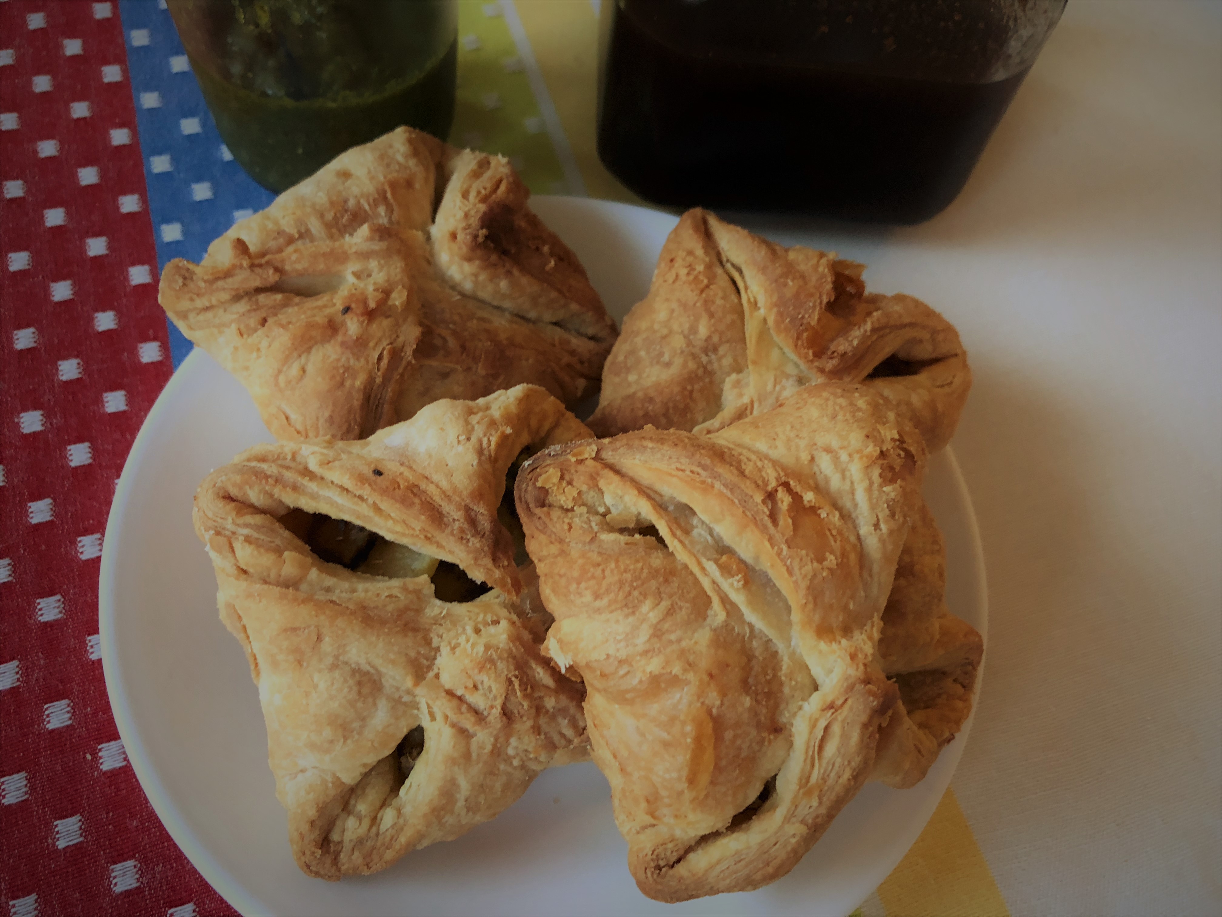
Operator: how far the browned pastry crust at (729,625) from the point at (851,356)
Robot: about 8.7 centimeters
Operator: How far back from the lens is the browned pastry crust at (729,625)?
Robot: about 23.7 centimeters
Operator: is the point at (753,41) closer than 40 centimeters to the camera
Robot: yes
